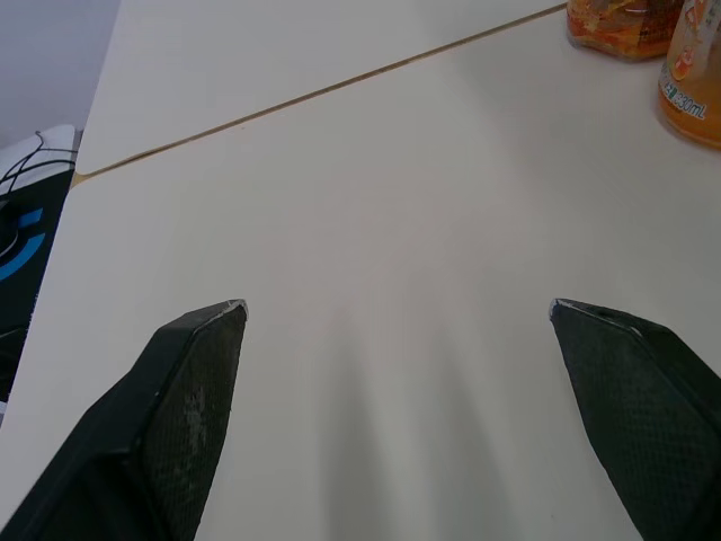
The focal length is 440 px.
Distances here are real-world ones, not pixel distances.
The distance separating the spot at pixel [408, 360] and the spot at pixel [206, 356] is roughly 3.4in.
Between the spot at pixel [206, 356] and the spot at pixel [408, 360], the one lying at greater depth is the spot at pixel [408, 360].
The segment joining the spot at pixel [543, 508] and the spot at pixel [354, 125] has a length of 7.4in.
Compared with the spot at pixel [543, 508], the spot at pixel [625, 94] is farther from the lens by 3.3in.
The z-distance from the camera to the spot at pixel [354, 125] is 9.1in.
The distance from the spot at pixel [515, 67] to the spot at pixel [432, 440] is 7.4in.
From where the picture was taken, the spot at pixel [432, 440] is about 5.3in away.
